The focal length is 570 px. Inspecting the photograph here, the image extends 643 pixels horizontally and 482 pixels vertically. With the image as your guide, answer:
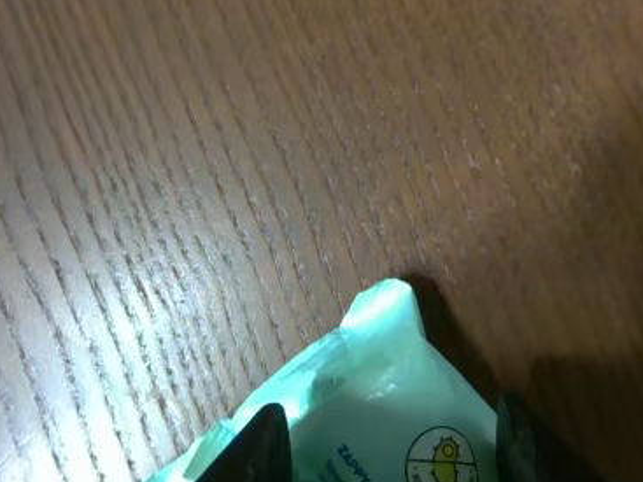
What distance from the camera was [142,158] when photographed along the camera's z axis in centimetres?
12.3

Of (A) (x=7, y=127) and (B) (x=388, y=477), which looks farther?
(A) (x=7, y=127)

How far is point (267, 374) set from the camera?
117mm

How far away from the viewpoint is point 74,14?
4.99 inches

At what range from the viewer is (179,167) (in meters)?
0.122

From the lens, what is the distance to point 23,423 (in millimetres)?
125

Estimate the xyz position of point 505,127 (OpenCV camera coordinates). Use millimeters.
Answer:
(37, -23, 112)

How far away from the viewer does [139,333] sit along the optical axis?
0.122 metres

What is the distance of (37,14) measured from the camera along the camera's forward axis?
0.420 ft

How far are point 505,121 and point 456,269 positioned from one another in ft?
0.104

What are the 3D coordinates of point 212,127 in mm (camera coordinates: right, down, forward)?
(-22, -24, 121)

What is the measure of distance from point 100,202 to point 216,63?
3.8 cm

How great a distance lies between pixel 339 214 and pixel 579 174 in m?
0.049

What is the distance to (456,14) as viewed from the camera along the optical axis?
0.375 feet

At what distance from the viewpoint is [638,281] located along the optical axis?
108 millimetres

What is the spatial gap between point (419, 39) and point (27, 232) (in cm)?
9.2

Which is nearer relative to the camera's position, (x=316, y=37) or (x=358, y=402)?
(x=358, y=402)

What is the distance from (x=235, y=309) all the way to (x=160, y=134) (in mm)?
40

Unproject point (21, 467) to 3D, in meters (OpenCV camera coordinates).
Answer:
(-0.062, 0.047, 0.125)

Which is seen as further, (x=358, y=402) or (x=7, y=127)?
(x=7, y=127)

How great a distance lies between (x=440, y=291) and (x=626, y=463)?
5.0 centimetres
